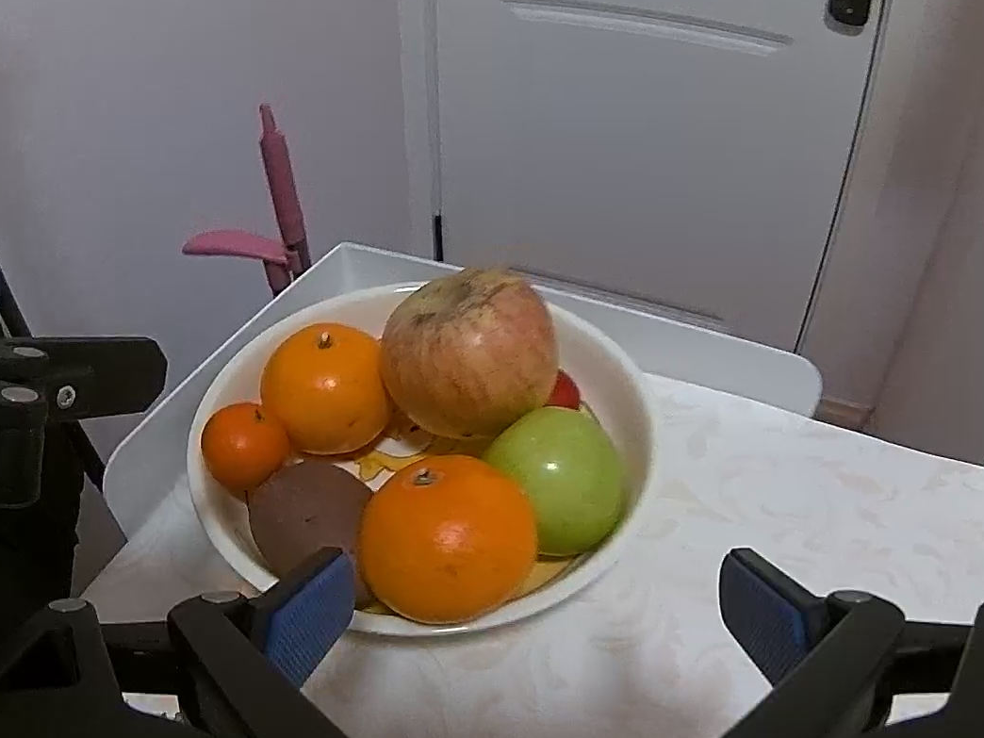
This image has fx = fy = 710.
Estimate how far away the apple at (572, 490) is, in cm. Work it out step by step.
Physical size ≈ 5.3 cm
Edges: (525, 414), (602, 539)
Size in the image = sqrt((602 - 525)^2 + (539 - 414)^2) = 147 px
Depth = focal length * physical size / size in the image = 710 * 5.3 / 147 = 25.6 cm
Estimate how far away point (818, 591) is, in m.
0.268
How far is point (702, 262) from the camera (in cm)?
126.0
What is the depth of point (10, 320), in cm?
41.4
